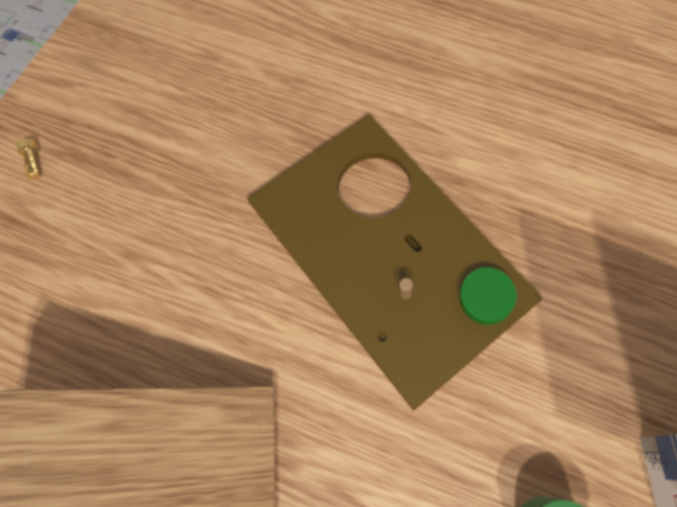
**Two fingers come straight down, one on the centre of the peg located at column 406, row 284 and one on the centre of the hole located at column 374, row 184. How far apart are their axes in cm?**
7.9

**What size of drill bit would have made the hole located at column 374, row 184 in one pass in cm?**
5.0

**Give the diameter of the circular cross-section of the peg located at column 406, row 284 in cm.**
0.8

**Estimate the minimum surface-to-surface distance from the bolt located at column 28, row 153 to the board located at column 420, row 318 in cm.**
14.6

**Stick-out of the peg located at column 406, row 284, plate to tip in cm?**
1.8

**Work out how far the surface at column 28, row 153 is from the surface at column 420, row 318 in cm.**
29.2

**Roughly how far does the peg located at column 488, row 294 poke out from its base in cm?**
1.0

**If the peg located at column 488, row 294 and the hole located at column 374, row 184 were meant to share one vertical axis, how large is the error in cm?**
10.6

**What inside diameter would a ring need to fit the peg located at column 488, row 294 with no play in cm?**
3.4

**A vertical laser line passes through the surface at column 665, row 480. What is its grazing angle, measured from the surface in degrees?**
0

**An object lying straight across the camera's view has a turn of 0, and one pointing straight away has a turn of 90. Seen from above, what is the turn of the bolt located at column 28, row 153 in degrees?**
69

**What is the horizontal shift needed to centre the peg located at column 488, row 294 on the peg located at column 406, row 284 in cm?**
5.0

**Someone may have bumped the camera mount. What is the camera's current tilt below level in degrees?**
70

